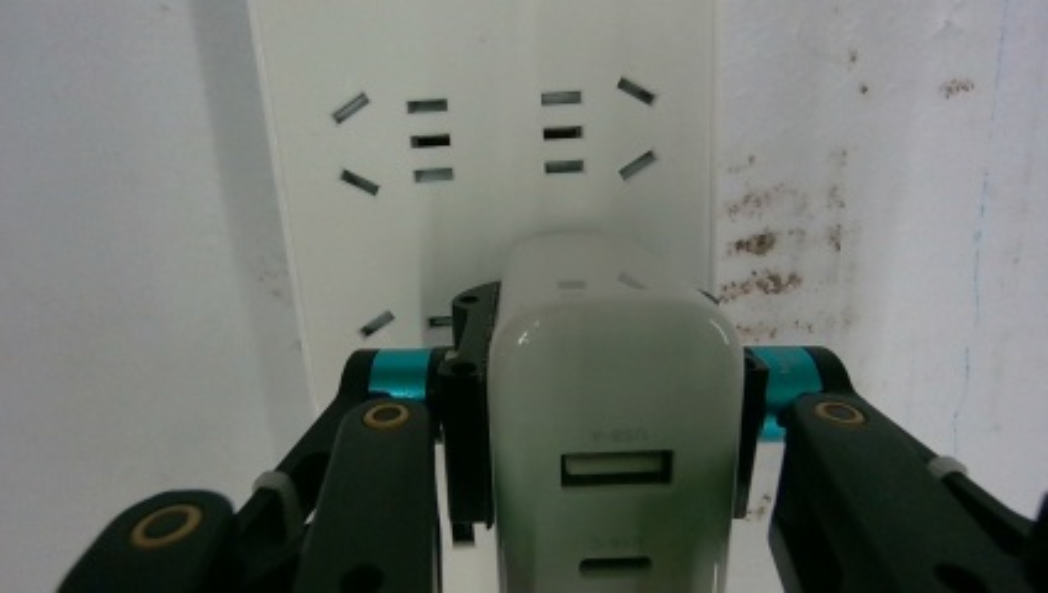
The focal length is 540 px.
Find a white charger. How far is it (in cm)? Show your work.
Location: (616, 361)
Edge pixels: (490, 413), (740, 413)
Apparent size = 740 - 490 = 250 px
Real size ~ 2.9 cm
Depth = focal length * real size / apparent size = 540 * 2.9 / 250 = 6.3 cm
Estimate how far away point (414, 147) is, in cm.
10.2
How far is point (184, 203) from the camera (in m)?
0.130
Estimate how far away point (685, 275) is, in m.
0.109
